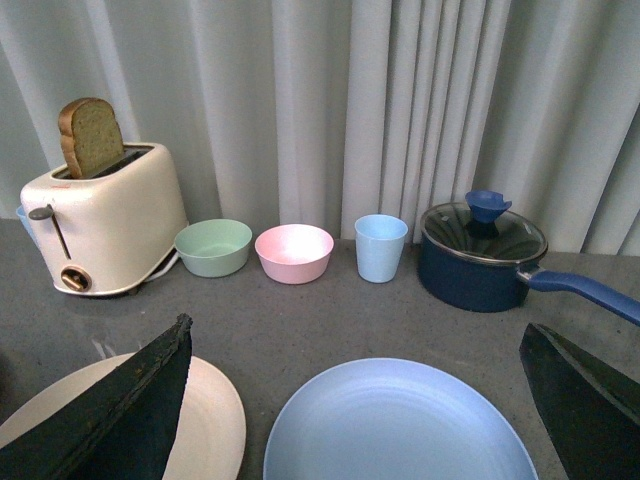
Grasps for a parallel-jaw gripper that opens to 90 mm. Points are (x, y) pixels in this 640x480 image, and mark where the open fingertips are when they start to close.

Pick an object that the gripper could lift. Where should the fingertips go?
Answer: [[347, 249], [405, 259]]

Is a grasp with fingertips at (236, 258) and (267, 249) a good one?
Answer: No

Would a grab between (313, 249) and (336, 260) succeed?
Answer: No

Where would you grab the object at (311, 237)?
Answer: [[246, 265], [281, 260]]

